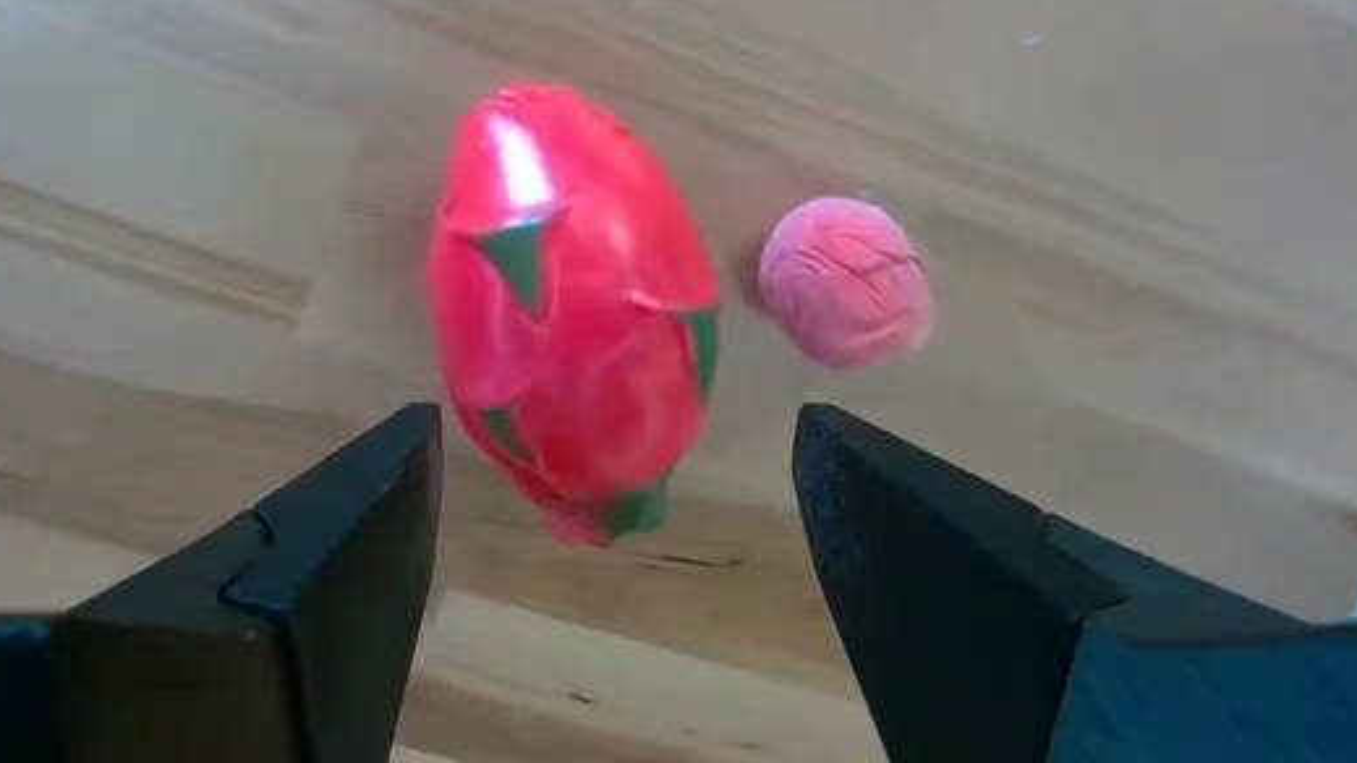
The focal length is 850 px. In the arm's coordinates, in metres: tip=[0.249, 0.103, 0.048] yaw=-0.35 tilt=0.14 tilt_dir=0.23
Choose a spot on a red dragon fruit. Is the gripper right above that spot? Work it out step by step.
Red dragon fruit: pixel (573, 312)
Spot straight below the gripper: (617, 405)
Gap right in the picture ≈ -0.006 m
Gap up in the picture ≈ 0.014 m
Picture right, in the arm's axes = (cos(yaw), sin(yaw)) = (cos(-0.35), sin(-0.35)) = (0.939, -0.343)
Picture up, in the arm's axes = (-sin(yaw), cos(yaw)) = (0.343, 0.939)
Move = gap right · picture right + gap up · picture up = -0.006 · (0.939, -0.343) + 0.014 · (0.343, 0.939) = (-0.001, 0.015) m
Goal = tip + move = (0.249, 0.103) + (-0.001, 0.015) = (0.248, 0.118) m
Length of the move = √((-0.001)² + 0.015²) = 0.015 m
Lined up (within 0.02 m)? 0.015 < 0.02, so yes
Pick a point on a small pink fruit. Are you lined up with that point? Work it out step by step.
Small pink fruit: pixel (843, 280)
Spot straight below the gripper: (617, 405)
Gap right in the picture ≈ 0.044 m
Gap up in the picture ≈ 0.012 m
Picture right, in the arm's axes = (cos(yaw), sin(yaw)) = (cos(-0.35), sin(-0.35)) = (0.939, -0.343)
Picture up, in the arm's axes = (-sin(yaw), cos(yaw)) = (0.343, 0.939)
Move = gap right · picture right + gap up · picture up = 0.044 · (0.939, -0.343) + 0.012 · (0.343, 0.939) = (0.045, -0.004) m
Goal = tip + move = (0.249, 0.103) + (0.045, -0.004) = (0.294, 0.099) m
Length of the move = √(0.045² + (-0.004)²) = 0.045 m
Lined up (within 0.02 m)? 0.045 ≥ 0.02, so no
